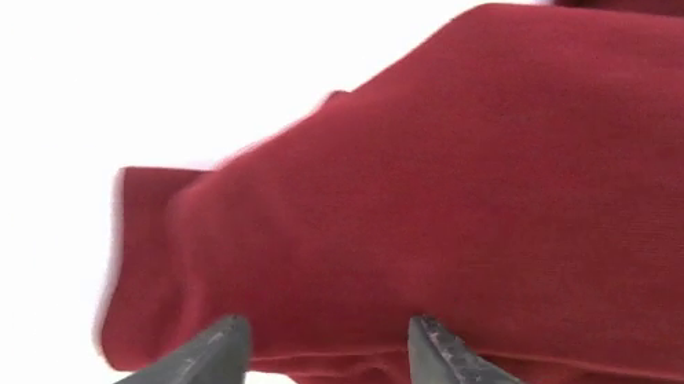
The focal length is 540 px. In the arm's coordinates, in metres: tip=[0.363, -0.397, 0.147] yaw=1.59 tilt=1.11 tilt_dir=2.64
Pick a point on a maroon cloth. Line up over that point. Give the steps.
Maroon cloth: pixel (553, 182)
Going straight down, the gripper lands at: (326, 323)
Offset right in the image ≈ 0.022 m
Offset up in the image ≈ 0.036 m
Image right, in the arm's axes = (cos(yaw), sin(yaw)) = (cos(1.59), sin(1.59)) = (-0.019, 1.000)
Image up, in the arm's axes = (-sin(yaw), cos(yaw)) = (-1.000, -0.019)
Move = offset right * image right + offset up * image up = 0.022 * (-0.019, 1.000) + 0.036 * (-1.000, -0.019) = (-0.036, 0.021) m
Goal = tip + move = (0.363, -0.397) + (-0.036, 0.021) = (0.327, -0.376) m
Length of the move = sqrt((-0.036)^2 + 0.021^2) = 0.042 m
Already lined up (within 0.02 m)? 0.042 >= 0.02, so no
